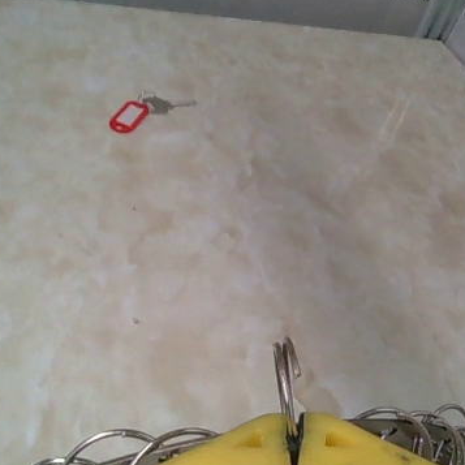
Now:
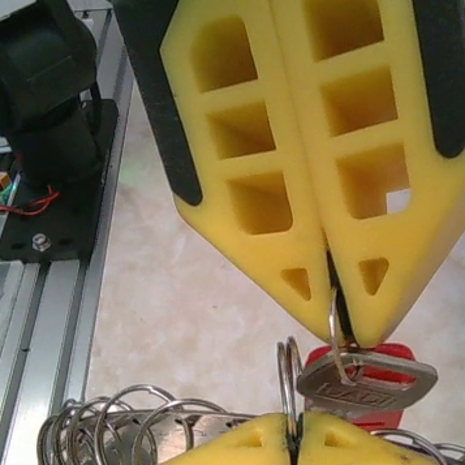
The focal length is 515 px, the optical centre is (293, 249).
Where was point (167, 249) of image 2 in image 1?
out of view
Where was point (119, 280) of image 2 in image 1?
out of view
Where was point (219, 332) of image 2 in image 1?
out of view
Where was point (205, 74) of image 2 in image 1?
moved
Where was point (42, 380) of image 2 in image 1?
out of view
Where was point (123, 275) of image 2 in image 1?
out of view
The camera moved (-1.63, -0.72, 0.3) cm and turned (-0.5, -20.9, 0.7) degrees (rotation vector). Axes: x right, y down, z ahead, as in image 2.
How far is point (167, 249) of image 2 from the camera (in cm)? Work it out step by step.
Match in image 1: out of view, so can't triangulate
Estimated depth ≈ 39.2 cm
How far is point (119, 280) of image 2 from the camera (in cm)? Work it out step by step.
Match in image 1: out of view, so can't triangulate
Estimated depth ≈ 37.3 cm
